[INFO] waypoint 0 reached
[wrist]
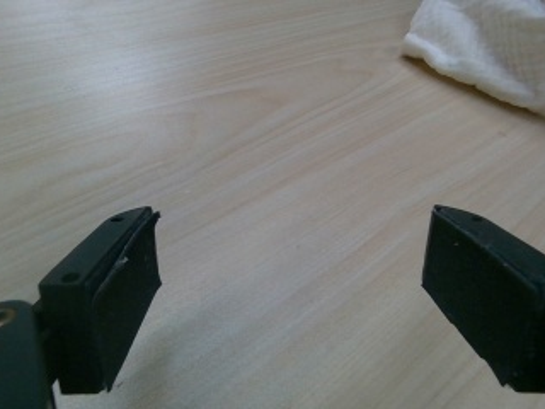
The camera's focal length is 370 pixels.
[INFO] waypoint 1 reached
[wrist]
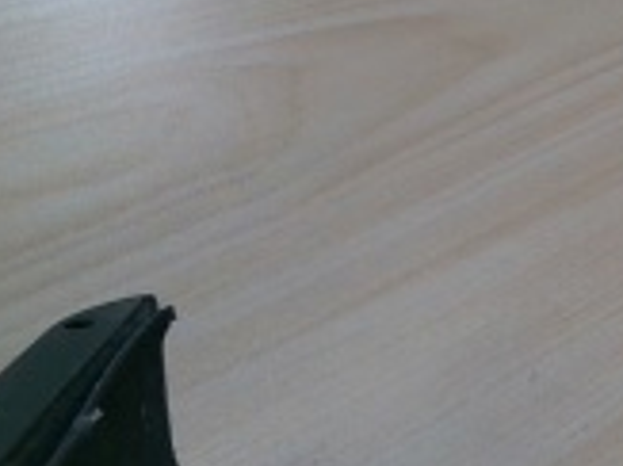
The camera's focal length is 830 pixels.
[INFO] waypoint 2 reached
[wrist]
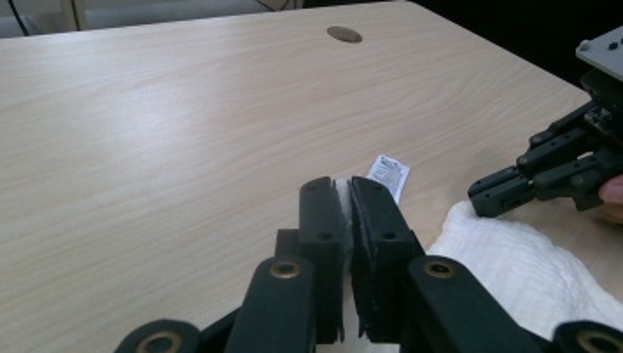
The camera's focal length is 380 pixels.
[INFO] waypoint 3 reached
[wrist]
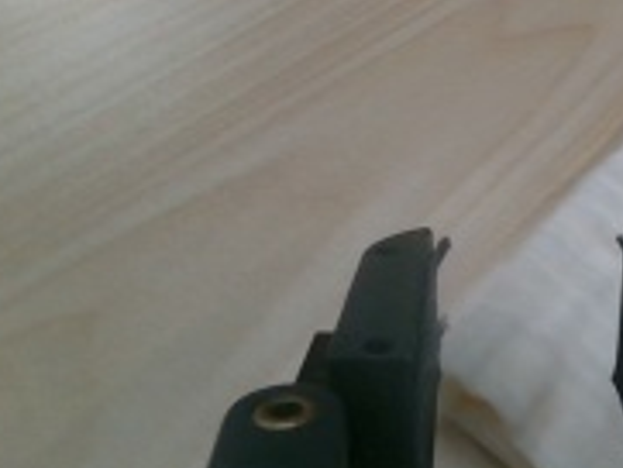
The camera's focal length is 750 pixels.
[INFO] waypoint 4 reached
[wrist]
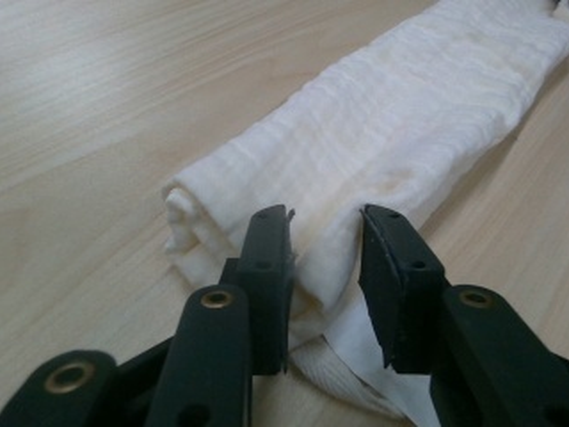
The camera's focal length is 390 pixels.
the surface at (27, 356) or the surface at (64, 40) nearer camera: surface at (27, 356)
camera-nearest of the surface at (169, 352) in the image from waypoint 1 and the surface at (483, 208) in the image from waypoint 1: surface at (169, 352) in the image from waypoint 1
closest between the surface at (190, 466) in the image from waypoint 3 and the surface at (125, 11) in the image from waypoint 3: surface at (190, 466) in the image from waypoint 3
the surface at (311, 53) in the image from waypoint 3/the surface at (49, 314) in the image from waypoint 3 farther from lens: surface at (311, 53) in the image from waypoint 3
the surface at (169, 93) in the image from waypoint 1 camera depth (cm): 19
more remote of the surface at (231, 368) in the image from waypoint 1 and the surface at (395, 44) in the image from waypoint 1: surface at (395, 44) in the image from waypoint 1
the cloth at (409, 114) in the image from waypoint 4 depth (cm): 16
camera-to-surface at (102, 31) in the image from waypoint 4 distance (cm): 18
